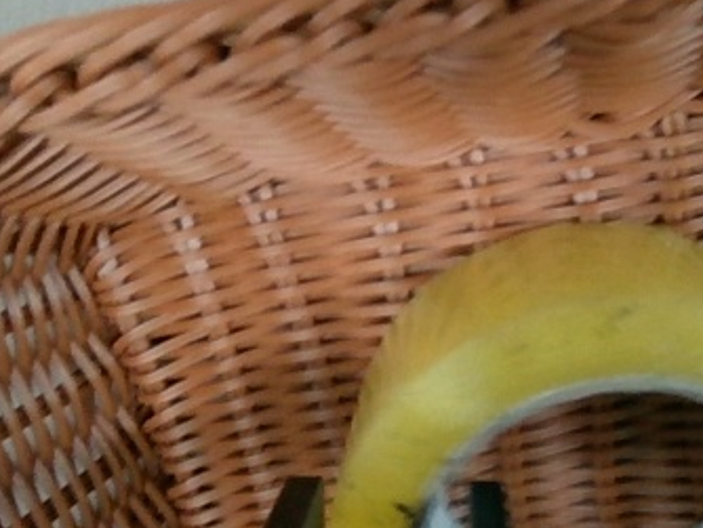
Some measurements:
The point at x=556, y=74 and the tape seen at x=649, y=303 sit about 4.6 cm from each other.
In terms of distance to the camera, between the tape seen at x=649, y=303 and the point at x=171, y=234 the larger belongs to the point at x=171, y=234.
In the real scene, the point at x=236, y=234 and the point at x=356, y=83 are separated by 6.5 cm, point to point.
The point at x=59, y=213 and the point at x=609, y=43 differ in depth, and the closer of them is the point at x=609, y=43.
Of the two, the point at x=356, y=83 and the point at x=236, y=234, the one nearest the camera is the point at x=356, y=83.
